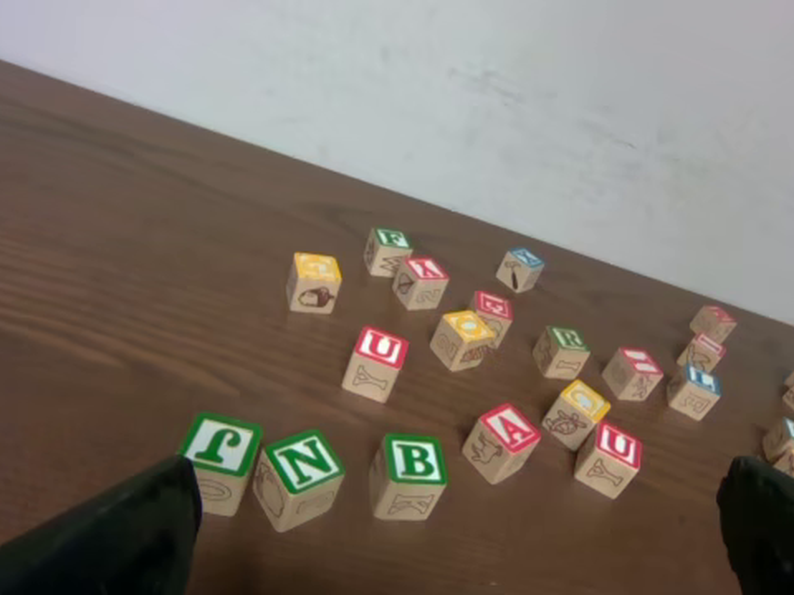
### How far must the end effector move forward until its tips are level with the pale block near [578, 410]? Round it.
Approximately 0.21 metres

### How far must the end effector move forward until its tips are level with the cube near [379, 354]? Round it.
Approximately 0.20 metres

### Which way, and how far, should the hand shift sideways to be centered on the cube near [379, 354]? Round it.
0.05 metres left

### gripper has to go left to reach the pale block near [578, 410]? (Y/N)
N

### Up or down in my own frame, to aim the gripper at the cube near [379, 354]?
Down

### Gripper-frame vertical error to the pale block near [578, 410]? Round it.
0.15 metres down

